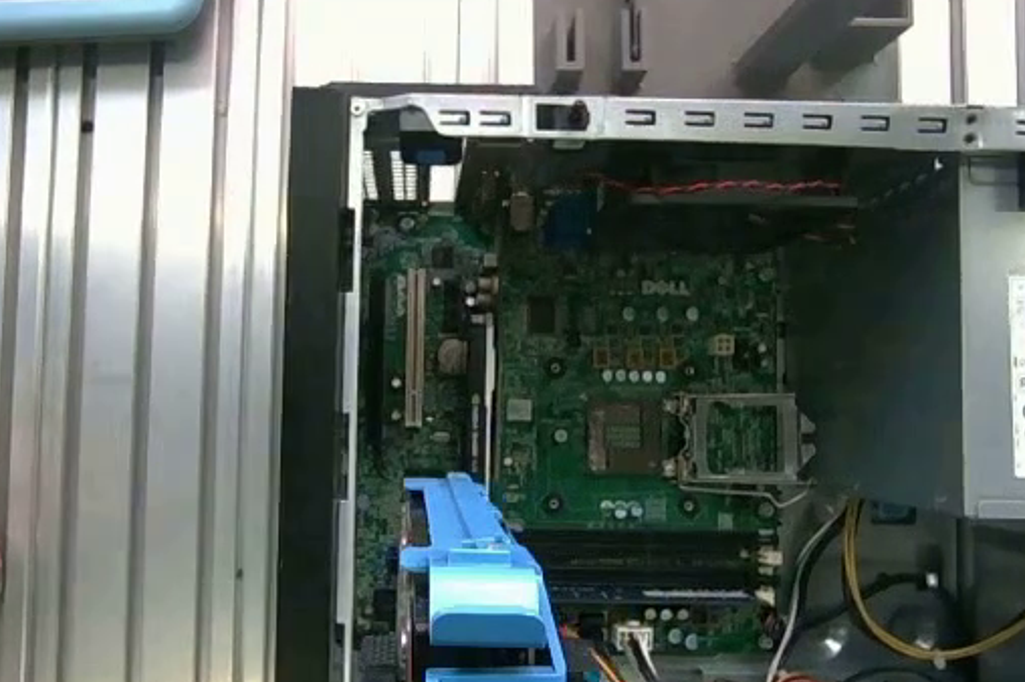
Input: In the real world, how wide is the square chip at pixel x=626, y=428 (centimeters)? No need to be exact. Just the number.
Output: 4
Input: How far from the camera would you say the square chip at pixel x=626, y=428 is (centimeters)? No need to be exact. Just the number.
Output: 44
